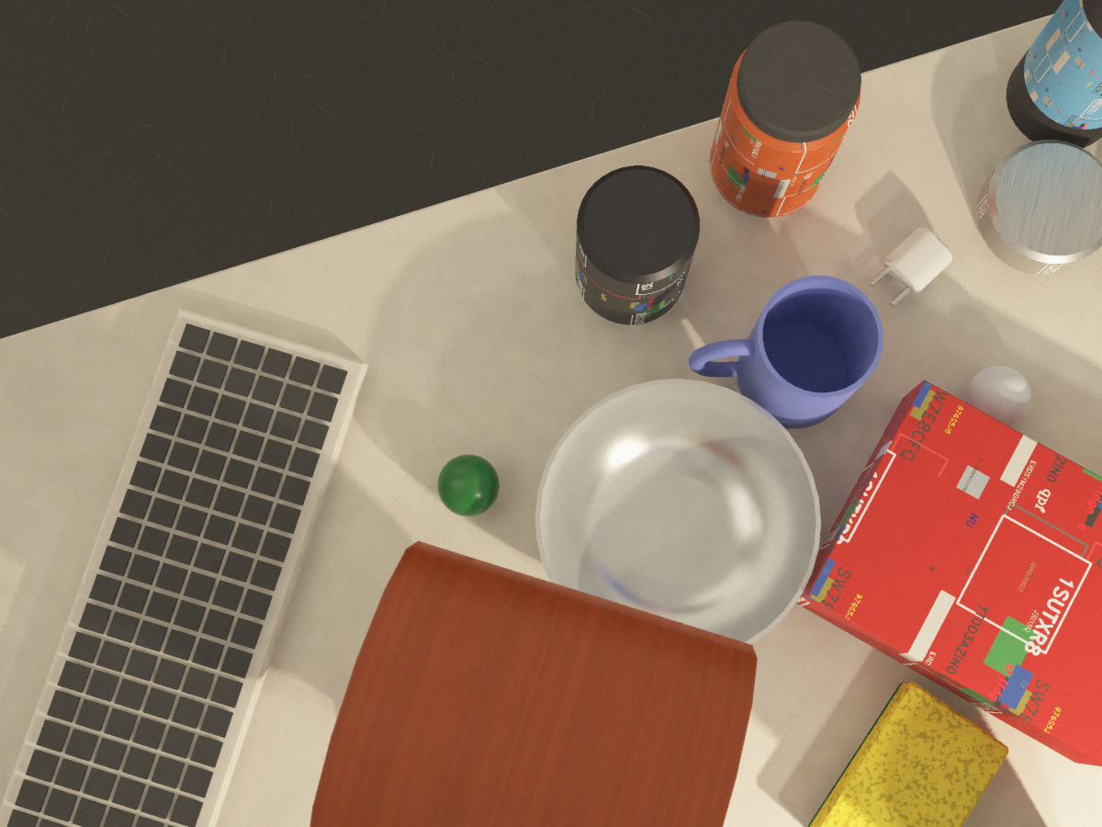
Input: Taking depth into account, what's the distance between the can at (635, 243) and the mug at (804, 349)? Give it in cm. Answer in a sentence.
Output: The distance is about 16 cm.
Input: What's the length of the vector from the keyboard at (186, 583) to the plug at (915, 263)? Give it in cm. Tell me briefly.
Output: Looks like 51 cm.
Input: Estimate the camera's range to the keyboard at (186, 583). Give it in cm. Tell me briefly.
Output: Depth: 95 cm.
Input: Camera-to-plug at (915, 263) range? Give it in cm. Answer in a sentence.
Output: It's roughly 97 cm from the lens.
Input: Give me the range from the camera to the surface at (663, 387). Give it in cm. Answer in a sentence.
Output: The surface at (663, 387) sits about 93 cm away.
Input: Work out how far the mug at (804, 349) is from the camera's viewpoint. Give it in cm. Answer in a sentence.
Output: It's about 98 cm away.
